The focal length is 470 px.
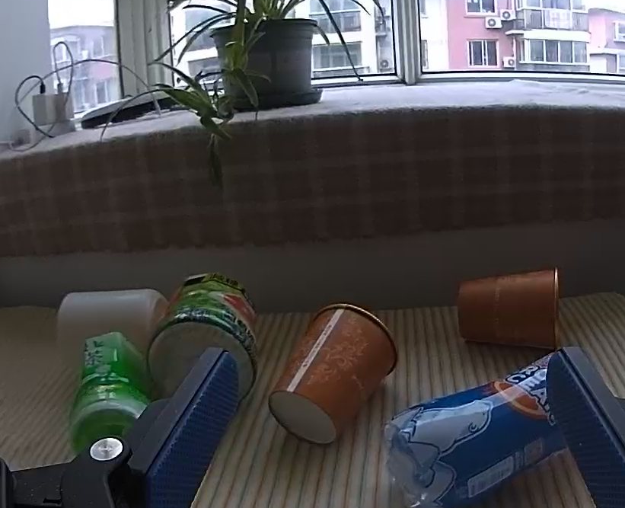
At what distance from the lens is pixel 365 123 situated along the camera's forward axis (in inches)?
17.54

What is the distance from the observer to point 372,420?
0.322 meters

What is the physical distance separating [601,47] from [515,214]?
3.258 ft

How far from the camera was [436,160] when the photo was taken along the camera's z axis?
45.0 centimetres

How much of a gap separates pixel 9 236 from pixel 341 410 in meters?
0.526

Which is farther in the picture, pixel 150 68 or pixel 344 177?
pixel 150 68

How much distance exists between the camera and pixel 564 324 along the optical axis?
39.1 centimetres

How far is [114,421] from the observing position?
0.262 metres

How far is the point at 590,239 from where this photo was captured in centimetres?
45.8

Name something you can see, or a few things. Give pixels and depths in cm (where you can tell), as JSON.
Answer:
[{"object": "blue cup", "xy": [478, 433], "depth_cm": 21.7}, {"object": "window ledge", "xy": [310, 178]}, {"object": "potted plant", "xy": [264, 56], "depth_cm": 55.9}]

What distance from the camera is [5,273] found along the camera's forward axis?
575 mm

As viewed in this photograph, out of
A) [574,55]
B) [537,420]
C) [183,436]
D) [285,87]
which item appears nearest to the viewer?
[183,436]

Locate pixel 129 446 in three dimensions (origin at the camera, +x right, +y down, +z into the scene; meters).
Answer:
(-0.037, 0.037, 0.081)

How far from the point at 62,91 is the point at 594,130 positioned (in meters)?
0.812

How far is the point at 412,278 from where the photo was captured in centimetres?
50.1

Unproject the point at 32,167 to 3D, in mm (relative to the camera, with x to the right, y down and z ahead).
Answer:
(-361, -101, 512)

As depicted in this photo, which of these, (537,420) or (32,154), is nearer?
(537,420)

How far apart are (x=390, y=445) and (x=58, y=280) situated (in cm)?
50.7
